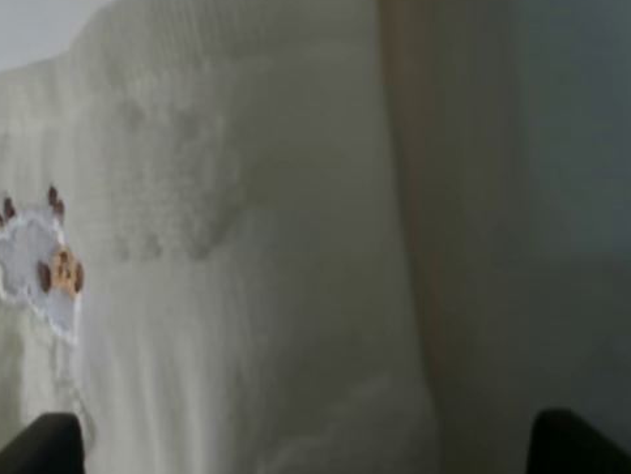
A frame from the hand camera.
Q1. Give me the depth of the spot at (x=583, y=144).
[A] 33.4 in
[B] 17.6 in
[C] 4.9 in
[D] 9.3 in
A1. [C]

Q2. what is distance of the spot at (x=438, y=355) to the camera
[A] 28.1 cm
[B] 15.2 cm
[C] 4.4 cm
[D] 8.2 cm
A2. [B]

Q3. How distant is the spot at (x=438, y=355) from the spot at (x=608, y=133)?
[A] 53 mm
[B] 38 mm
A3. [A]

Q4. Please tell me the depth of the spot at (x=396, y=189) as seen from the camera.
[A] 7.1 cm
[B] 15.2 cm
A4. [B]

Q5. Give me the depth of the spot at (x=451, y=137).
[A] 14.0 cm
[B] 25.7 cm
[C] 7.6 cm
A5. [A]

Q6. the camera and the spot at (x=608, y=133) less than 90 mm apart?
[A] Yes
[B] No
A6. [B]

